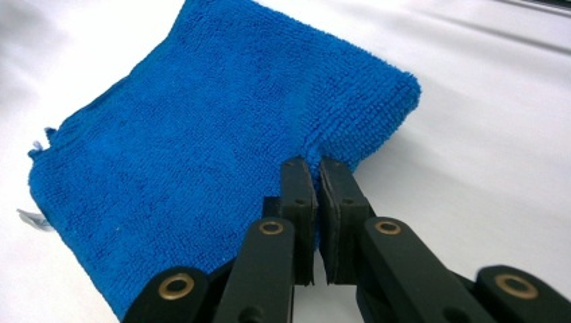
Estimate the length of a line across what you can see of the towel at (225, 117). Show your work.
Actual span ~ 14.6 cm
Endpoints: (63, 238), (333, 38)
Span in the image = sqrt((333 - 63)**2 + (238 - 38)**2) = 336 px
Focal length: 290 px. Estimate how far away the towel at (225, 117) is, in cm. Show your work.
Depth = focal length * actual span / span in the image = 290 * 14.6 / 336 = 12.6 cm
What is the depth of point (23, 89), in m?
0.216
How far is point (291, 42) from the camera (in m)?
0.131
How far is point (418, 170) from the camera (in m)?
0.128
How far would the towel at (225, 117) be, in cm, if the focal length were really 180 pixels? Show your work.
Depth = focal length * actual span / span in the image = 180 * 14.6 / 336 = 7.8 cm
